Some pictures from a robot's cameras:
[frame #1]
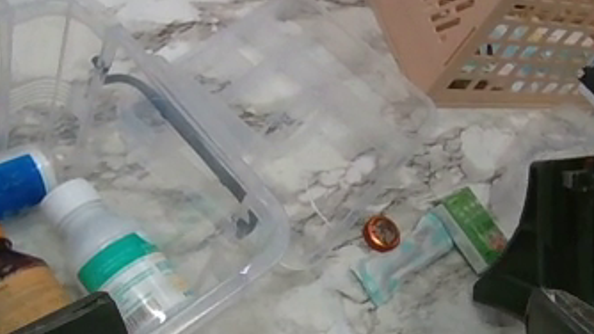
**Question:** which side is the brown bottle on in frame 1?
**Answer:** Left.

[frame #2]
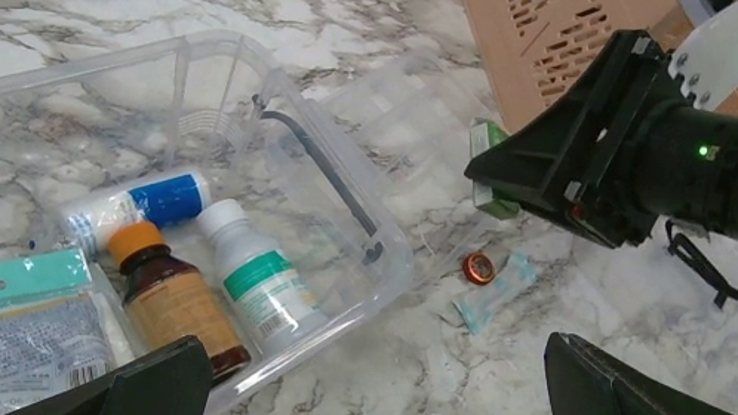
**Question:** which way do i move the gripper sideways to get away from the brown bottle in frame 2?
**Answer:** Right.

